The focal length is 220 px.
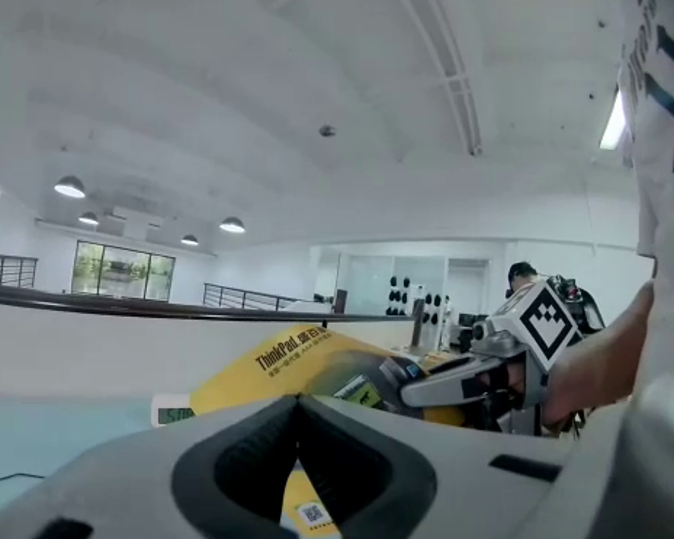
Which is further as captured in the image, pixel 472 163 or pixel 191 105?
pixel 472 163

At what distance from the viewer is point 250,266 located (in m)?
5.31

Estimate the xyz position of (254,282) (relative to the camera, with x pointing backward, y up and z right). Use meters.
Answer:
(-5.162, -0.315, -2.042)

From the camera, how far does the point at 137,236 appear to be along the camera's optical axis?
4.24 meters

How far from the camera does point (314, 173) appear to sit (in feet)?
13.92

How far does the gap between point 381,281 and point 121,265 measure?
685.7 centimetres

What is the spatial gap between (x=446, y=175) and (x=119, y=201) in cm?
725.6

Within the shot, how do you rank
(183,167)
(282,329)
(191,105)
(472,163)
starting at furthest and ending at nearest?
(183,167) → (472,163) → (191,105) → (282,329)

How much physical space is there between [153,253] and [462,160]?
725.0 cm

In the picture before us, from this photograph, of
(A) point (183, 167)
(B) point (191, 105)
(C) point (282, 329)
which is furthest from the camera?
(A) point (183, 167)

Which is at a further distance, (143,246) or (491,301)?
(143,246)

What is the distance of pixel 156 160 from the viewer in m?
3.20

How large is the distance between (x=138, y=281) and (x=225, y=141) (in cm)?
449.3

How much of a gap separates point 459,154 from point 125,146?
5723 mm

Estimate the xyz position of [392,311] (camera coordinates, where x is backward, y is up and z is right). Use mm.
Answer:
(-5021, -958, 1308)

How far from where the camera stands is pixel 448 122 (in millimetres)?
2668

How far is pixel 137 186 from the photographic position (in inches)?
148.24

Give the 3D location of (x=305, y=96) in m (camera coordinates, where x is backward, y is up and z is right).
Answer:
(-2.489, 2.304, -0.317)

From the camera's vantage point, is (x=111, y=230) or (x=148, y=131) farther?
(x=111, y=230)

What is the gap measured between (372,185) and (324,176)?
3.570 feet

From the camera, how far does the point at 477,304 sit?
457.3 centimetres

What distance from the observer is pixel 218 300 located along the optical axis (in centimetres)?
516.5

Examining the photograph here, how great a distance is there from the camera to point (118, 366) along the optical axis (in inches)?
14.54
